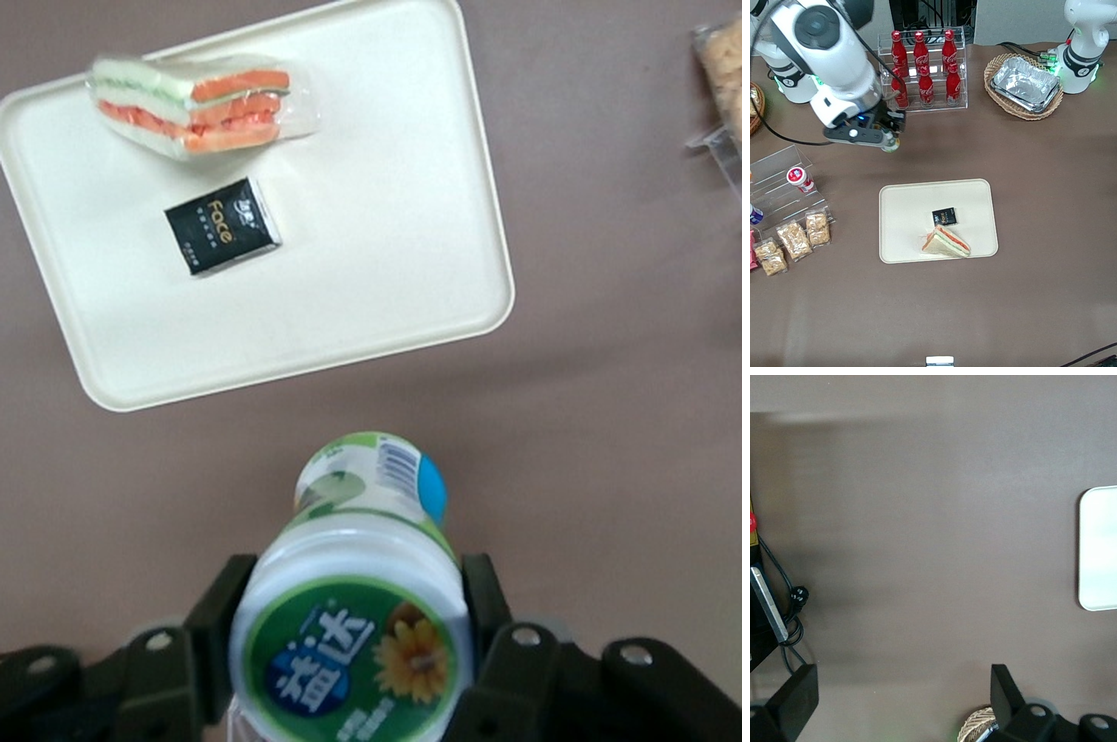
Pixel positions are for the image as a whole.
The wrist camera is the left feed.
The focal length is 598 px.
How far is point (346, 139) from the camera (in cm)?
46.6
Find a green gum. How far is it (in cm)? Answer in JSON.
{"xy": [355, 618], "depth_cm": 12.3}
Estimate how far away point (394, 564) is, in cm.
12.3
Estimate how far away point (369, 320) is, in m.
0.50
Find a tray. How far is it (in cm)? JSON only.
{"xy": [363, 231], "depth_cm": 48.2}
